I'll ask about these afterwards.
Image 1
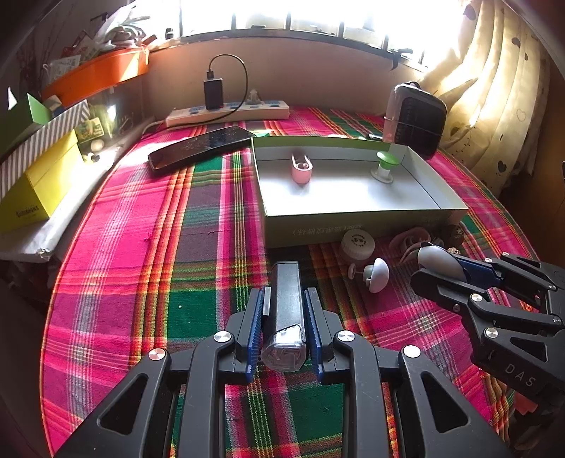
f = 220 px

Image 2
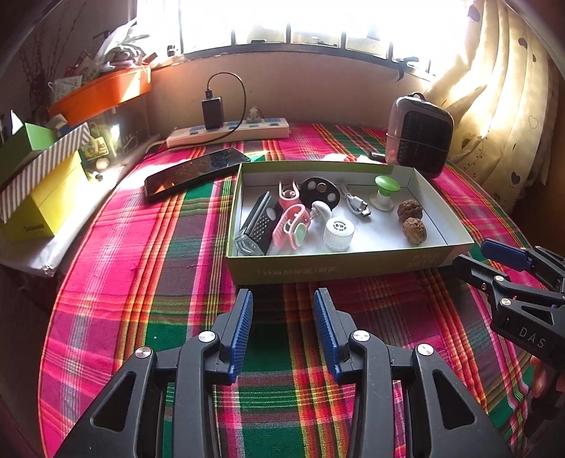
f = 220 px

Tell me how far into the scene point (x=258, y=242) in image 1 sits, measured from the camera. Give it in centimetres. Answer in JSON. {"answer_cm": 18}
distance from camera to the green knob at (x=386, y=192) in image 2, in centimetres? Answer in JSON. {"answer_cm": 23}
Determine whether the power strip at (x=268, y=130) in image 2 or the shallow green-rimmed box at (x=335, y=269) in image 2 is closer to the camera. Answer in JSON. {"answer": "shallow green-rimmed box"}
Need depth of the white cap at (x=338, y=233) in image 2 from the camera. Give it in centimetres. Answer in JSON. {"answer_cm": 19}
